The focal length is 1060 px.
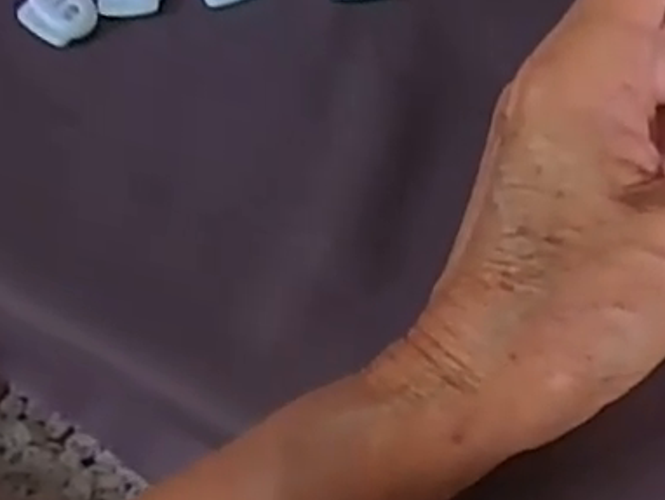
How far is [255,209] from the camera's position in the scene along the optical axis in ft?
1.016

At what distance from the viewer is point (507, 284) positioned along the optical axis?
0.231m

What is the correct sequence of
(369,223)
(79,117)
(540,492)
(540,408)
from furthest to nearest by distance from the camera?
(79,117) → (369,223) → (540,492) → (540,408)

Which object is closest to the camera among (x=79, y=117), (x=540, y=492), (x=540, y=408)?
(x=540, y=408)

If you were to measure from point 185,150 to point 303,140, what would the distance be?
0.036 meters

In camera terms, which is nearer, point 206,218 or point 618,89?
point 618,89

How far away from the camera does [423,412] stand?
9.08 inches

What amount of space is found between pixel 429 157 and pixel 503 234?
0.074 meters

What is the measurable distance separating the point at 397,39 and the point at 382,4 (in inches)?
0.52

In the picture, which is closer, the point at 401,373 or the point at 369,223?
the point at 401,373

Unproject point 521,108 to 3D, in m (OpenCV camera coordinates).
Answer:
(0.043, -0.032, 0.240)

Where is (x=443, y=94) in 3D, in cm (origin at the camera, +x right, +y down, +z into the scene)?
(3.3, -4.5, 31.3)

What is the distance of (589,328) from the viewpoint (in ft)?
0.745

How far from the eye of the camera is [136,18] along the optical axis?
0.340 meters

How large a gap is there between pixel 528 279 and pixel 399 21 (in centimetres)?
12.3

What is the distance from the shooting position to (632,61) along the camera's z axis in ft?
0.789

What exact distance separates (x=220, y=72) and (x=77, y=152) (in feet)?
0.158

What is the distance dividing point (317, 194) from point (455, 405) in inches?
3.80

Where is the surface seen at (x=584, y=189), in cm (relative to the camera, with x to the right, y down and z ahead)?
(5.5, -1.3, 23.0)

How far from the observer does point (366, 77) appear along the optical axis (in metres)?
0.319

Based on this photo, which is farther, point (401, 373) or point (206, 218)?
point (206, 218)

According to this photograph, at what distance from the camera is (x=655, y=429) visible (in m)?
0.267

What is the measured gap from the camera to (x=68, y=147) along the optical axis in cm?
33.1
